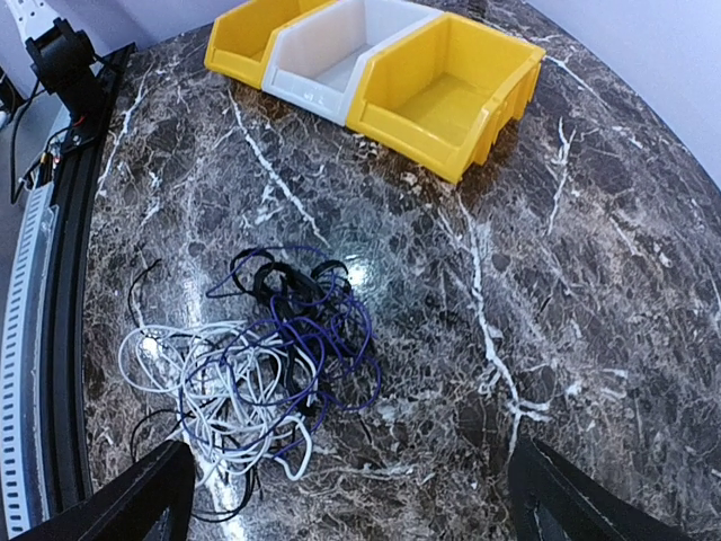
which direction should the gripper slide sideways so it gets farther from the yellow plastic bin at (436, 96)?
Left.
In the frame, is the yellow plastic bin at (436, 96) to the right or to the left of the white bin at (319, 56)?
Right.
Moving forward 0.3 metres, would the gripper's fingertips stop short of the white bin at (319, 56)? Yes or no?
Yes.
